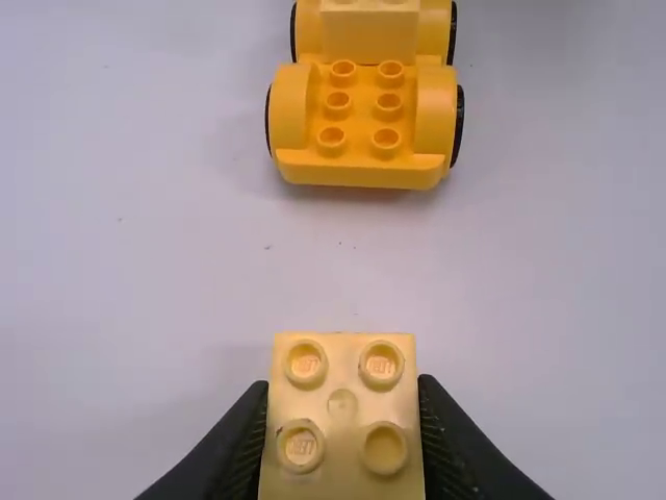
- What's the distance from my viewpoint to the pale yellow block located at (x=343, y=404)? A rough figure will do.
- ~0.09 m
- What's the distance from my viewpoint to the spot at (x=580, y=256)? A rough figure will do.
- ~0.12 m
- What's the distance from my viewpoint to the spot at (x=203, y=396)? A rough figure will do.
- ~0.11 m
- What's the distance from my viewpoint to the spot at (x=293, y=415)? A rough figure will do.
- ~0.08 m
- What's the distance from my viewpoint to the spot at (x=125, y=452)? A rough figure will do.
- ~0.10 m
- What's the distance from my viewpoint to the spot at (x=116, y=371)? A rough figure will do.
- ~0.11 m
